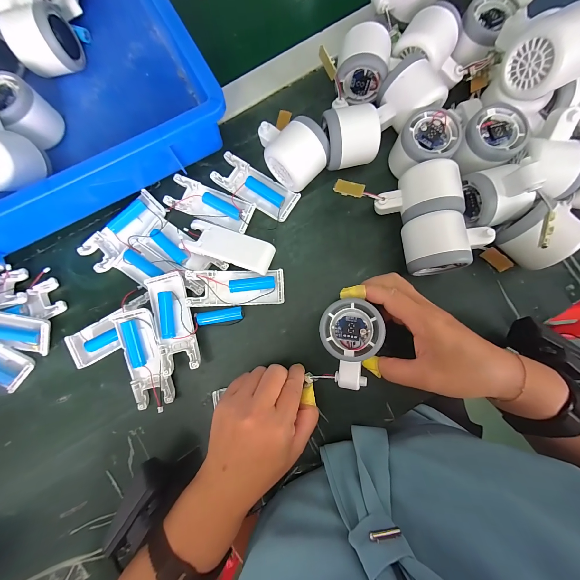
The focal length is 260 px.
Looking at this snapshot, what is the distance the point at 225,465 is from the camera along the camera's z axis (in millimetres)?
213

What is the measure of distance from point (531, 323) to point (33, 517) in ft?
1.820

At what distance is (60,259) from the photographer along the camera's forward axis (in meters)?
0.304

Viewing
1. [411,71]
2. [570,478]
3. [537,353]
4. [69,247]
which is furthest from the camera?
[69,247]

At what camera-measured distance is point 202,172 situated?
1.046 ft

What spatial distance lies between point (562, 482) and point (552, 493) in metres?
0.015

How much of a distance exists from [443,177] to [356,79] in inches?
6.06

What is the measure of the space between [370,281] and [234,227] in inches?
6.57

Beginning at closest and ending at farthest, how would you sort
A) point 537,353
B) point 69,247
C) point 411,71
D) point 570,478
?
point 570,478, point 537,353, point 411,71, point 69,247

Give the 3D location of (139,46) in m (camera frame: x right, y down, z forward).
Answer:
(-0.197, -0.318, 0.335)

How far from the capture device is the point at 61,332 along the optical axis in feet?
0.966

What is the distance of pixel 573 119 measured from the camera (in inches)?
9.53

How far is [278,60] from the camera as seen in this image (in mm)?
327

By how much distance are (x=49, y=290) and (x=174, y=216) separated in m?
0.167

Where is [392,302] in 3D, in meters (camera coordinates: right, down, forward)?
(0.093, 0.012, 0.232)

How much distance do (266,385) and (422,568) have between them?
0.158 metres

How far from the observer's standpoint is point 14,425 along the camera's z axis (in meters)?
0.287

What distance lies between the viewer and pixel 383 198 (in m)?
0.281

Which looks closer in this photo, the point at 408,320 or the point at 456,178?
the point at 408,320

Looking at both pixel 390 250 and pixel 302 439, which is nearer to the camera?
pixel 302 439

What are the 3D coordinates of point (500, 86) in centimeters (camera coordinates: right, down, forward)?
(21.6, -20.9, 26.3)

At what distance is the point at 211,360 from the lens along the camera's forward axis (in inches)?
11.67

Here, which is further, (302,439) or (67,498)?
(67,498)
